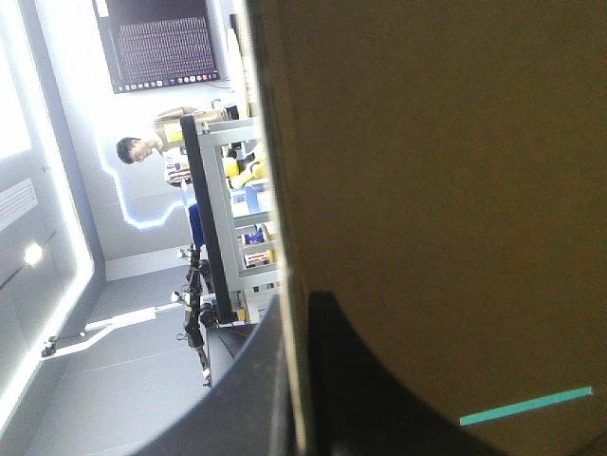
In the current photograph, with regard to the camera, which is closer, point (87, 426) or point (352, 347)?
point (352, 347)

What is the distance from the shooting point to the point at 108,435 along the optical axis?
3.088m

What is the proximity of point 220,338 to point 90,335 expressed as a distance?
0.754 metres

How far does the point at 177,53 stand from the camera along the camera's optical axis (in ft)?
15.327

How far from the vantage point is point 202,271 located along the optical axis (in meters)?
2.123

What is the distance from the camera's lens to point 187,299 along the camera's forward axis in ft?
6.206

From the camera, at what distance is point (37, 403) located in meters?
3.375

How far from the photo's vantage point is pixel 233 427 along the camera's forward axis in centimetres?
6.4

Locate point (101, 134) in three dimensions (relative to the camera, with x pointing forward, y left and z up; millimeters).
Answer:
(4774, 1999, 710)

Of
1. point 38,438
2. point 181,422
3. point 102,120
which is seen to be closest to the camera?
point 181,422

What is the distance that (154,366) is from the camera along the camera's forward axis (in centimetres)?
366.3

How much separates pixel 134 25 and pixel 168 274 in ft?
8.266

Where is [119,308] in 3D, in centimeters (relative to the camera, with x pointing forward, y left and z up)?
(451.0, 171.6, -99.0)

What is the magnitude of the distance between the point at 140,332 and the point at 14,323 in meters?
0.970

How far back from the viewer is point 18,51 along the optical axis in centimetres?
418.3

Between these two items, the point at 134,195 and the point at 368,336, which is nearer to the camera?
the point at 368,336

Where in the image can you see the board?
(446, 171)

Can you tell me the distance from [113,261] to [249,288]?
3.712 metres
